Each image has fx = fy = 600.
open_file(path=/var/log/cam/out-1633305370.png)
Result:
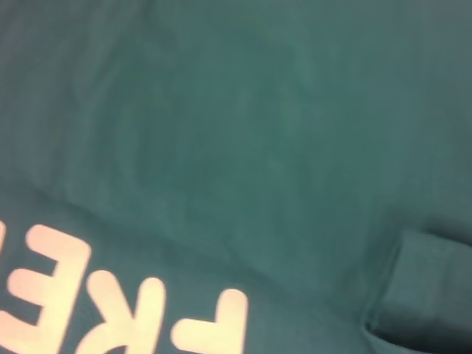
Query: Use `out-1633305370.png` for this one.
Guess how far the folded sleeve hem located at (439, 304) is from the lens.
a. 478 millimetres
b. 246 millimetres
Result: b.
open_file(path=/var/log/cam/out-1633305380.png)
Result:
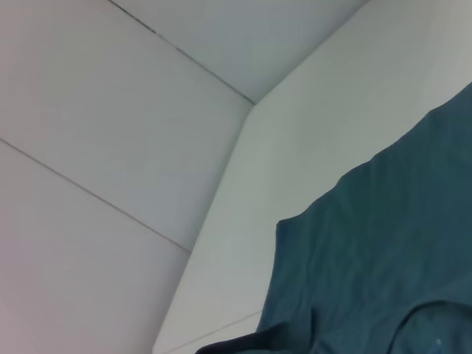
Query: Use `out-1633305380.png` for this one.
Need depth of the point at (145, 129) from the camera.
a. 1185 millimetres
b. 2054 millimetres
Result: a.
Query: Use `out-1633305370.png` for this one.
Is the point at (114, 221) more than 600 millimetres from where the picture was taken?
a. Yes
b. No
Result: b.
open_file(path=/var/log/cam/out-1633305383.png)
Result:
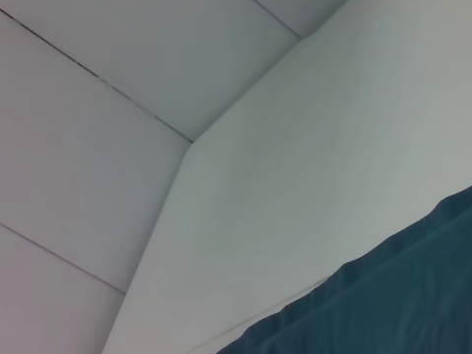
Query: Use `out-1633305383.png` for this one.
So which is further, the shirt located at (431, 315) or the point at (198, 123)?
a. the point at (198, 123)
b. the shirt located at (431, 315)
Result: a.
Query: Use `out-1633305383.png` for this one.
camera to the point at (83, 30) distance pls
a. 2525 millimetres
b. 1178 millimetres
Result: b.
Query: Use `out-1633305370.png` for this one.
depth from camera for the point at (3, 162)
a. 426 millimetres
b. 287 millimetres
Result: b.
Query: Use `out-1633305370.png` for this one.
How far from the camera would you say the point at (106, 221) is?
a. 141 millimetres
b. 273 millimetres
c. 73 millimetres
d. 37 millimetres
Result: b.
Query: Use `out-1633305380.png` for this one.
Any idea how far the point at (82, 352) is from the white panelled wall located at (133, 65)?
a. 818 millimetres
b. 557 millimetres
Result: b.
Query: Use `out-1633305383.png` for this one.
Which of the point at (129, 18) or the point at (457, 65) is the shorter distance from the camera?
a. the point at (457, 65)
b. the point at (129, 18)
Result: a.
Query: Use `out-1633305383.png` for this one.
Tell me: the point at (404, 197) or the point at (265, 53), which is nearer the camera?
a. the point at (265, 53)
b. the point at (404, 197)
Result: b.
